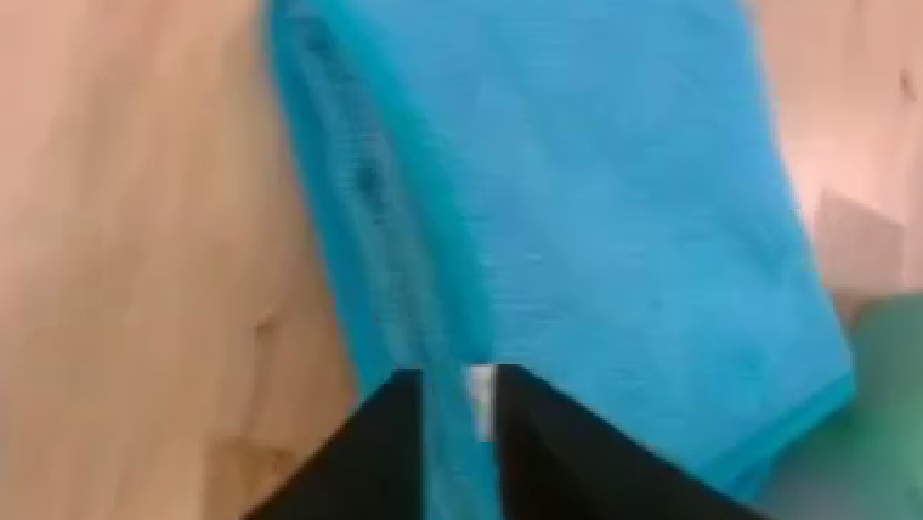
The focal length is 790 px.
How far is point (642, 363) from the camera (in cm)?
16.5
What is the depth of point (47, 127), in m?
0.153
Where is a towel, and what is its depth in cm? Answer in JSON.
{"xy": [516, 74], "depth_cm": 15.6}
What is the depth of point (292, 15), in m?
0.160
